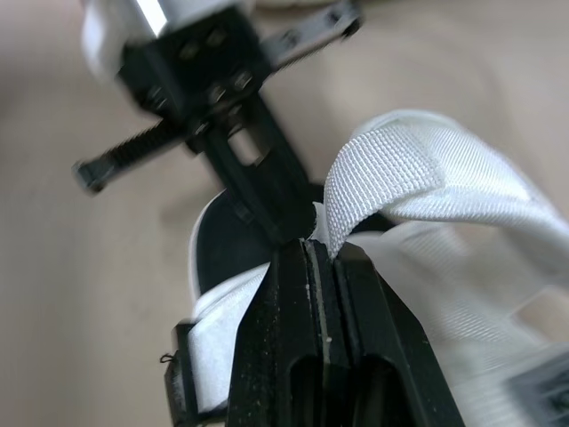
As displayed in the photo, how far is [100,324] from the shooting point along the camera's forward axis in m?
0.15

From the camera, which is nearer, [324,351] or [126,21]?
[324,351]

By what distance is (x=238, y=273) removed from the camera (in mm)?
138

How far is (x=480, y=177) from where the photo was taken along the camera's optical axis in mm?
84

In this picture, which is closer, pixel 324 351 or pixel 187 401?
pixel 324 351

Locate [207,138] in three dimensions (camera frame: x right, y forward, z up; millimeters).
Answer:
(-28, 126, 28)

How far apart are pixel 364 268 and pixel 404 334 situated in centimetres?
1.7

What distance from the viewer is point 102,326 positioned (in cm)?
15.3

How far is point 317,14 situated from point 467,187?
8.7cm

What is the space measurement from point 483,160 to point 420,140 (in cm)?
2.0

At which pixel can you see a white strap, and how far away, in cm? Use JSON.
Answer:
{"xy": [391, 170], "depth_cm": 7.5}

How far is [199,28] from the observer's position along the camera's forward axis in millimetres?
104

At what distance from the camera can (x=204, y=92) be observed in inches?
4.23

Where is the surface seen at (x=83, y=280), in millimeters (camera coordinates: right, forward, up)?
(-93, 160, -29)

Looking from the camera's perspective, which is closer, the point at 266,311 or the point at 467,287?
the point at 266,311

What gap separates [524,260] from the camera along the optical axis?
0.333 feet

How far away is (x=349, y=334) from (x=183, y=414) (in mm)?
69

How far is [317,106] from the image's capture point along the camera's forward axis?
20.8 centimetres
